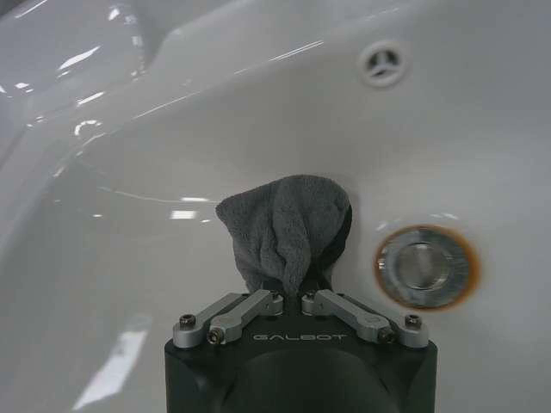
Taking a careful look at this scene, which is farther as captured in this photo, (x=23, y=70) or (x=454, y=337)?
(x=23, y=70)

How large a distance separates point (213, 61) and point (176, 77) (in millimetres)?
33

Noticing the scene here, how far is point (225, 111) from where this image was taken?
24.1 cm

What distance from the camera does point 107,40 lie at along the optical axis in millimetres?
283

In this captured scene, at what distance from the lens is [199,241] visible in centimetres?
28.7

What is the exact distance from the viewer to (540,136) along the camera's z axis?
0.196m

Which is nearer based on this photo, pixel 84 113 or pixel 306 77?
pixel 306 77

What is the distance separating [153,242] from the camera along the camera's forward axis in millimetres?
293

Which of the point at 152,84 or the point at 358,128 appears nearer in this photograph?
the point at 358,128

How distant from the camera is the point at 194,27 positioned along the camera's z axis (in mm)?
268

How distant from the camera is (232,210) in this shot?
0.215 metres

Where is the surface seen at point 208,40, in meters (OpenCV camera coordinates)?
(-0.046, -0.129, 0.253)

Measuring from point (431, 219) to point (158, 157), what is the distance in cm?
21.5

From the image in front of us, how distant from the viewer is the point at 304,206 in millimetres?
217

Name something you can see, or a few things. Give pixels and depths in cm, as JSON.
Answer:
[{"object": "round drain", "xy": [424, 266], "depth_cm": 22.7}, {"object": "dark grey folded towel", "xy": [288, 231], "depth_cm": 20.2}]

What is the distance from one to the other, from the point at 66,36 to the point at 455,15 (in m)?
0.306

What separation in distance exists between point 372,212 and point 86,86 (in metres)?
0.273

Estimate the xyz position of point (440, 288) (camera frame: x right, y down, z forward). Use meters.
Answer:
(0.112, 0.052, 0.218)
